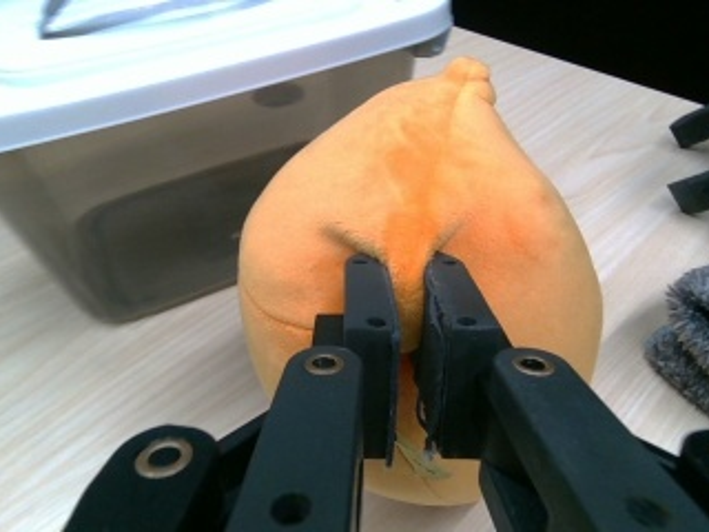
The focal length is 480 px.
the depth at pixel (7,377)?
Answer: 24.3 centimeters
Determine the additional camera distance of pixel (216,147) over the orange plush toy @ (444,167).
Answer: 9.6 centimeters
Would you say pixel (623,156) or pixel (220,213) is farther from the camera?
Answer: Pixel (623,156)
Say the depth of pixel (555,83).
Answer: 45.2 centimeters
Depth difference? pixel (140,224) vs. pixel (530,329).
Answer: 9.6 centimeters
